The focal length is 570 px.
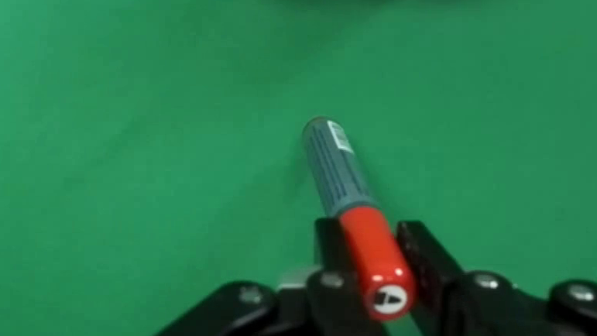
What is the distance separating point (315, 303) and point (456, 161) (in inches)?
6.29

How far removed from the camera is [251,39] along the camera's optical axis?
0.29 meters

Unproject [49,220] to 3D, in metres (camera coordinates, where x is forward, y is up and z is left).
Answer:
(0.290, -0.027, 0.130)

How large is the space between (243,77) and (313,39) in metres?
0.04

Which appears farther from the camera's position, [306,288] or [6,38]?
[6,38]

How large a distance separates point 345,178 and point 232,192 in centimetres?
8.8

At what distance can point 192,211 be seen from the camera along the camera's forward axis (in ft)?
0.91

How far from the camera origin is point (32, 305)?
28.1 centimetres

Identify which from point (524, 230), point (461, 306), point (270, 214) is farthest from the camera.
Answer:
point (270, 214)

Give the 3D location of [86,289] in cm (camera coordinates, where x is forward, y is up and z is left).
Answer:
(27.7, -6.1, 10.6)

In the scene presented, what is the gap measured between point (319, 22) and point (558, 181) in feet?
0.44

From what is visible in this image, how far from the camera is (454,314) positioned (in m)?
0.13

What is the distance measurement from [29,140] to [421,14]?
0.703 ft

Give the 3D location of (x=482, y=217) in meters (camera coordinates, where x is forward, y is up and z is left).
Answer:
(0.252, -0.022, -0.080)

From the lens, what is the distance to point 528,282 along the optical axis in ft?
0.80

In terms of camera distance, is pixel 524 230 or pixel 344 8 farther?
pixel 344 8

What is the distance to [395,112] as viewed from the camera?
0.27m

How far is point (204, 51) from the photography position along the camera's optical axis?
0.969 feet

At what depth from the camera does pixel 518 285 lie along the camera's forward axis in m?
0.24

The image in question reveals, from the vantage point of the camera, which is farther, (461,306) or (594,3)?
(594,3)

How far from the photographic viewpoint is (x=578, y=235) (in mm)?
244

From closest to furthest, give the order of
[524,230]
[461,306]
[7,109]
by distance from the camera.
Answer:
[461,306] < [524,230] < [7,109]

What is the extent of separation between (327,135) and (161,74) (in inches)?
4.21
